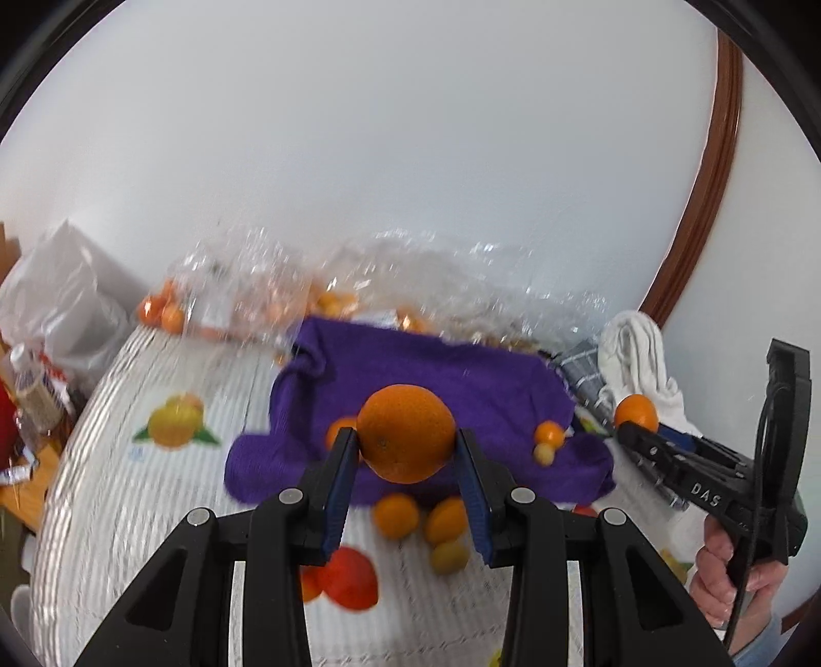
the orange at pixel (406,429)_width - 0.036 m.
distance between the purple cloth at pixel (500,394) and the white towel at pixel (631,348) - 0.249 m.
nearest to cam (the purple cloth|the orange at pixel (406,429)) - The orange.
depth to the white towel - 0.410 m.
